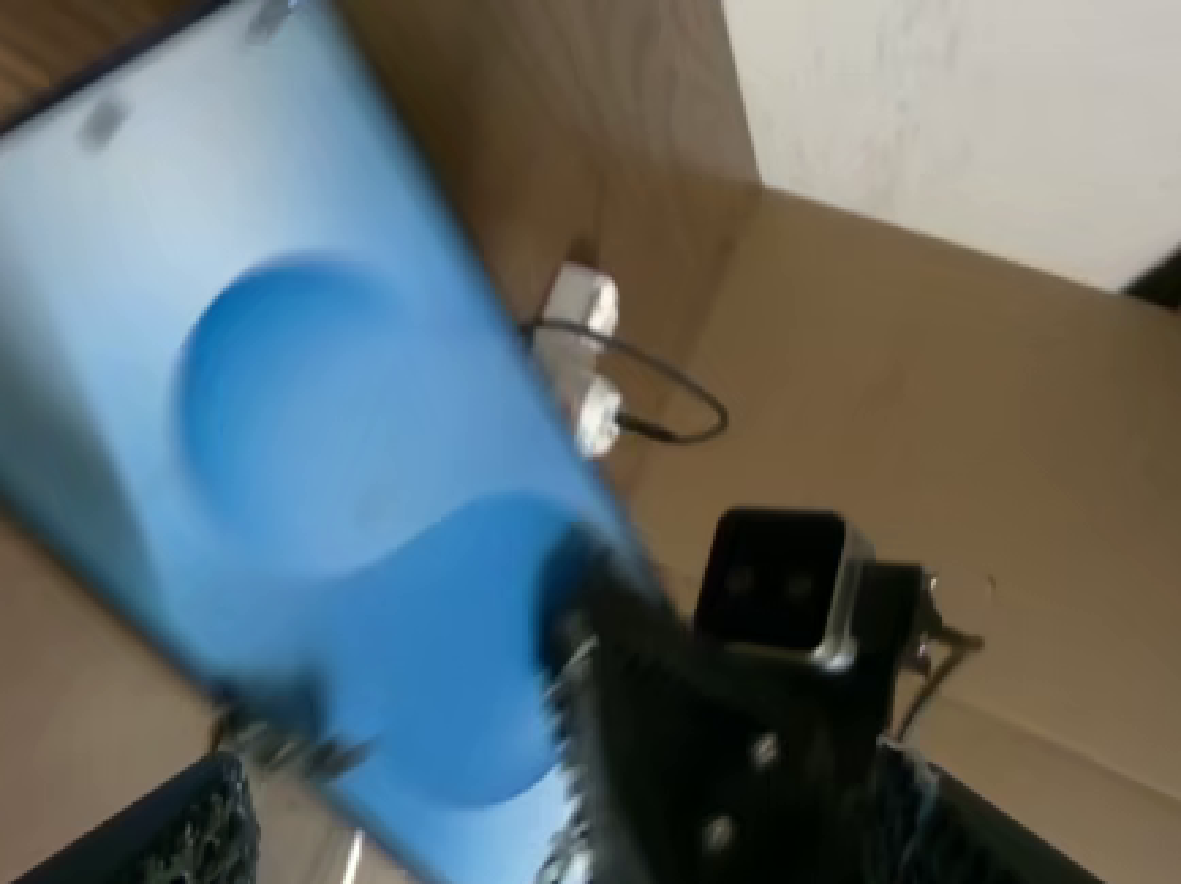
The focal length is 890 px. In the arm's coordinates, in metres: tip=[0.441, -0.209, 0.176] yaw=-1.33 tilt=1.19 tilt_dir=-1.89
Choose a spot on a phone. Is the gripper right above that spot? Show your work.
Phone: pixel (164, 303)
Where the gripper would land: (132, 585)
Error right in the picture ≈ 0.028 m
Error up in the picture ≈ 0.020 m
Picture right, in the arm's axes = (cos(yaw), sin(yaw)) = (cos(-1.33), sin(-1.33)) = (0.238, -0.971)
Picture up, in the arm's axes = (-sin(yaw), cos(yaw)) = (0.971, 0.238)
Move = error right × picture right + error up × picture up = 0.028 × (0.238, -0.971) + 0.020 × (0.971, 0.238) = (0.026, -0.022) m
New position = tip + move = (0.441, -0.209) + (0.026, -0.022) = (0.467, -0.231) m
Distance to move = √(0.026² + (-0.022)²) = 0.034 m
Lined up (within 0.02 m)? 0.034 ≥ 0.02, so no
